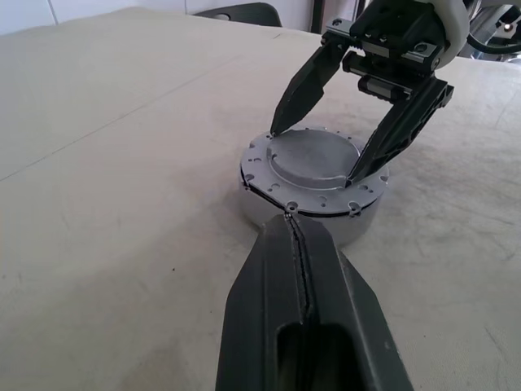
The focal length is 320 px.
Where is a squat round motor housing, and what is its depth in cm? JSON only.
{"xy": [295, 171], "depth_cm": 19.2}
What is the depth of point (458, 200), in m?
0.235
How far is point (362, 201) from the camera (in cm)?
18.2
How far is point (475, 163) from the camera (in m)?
0.274
